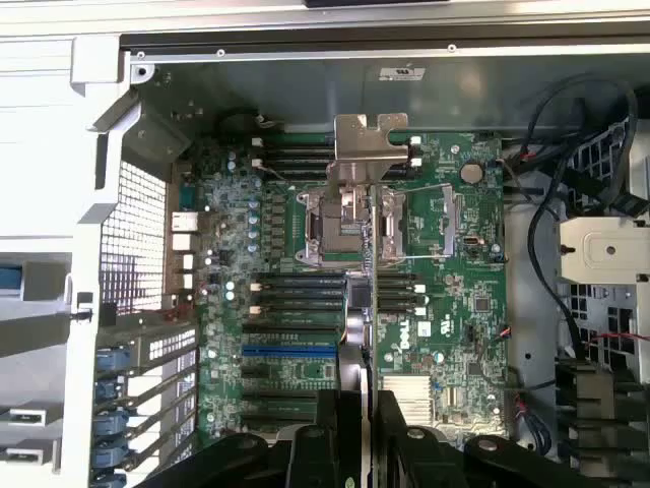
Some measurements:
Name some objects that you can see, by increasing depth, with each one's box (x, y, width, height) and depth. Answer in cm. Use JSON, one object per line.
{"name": "black cable", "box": [527, 142, 58, 218], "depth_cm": 33.3}
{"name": "black cable", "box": [522, 414, 22, 41], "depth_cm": 34.1}
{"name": "black cable", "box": [527, 412, 25, 43], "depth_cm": 34.2}
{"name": "black cable", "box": [213, 107, 46, 26], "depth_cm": 34.8}
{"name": "silver heatsink", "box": [383, 375, 51, 51], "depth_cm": 35.4}
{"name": "green computer motherboard", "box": [190, 131, 316, 315], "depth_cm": 37.4}

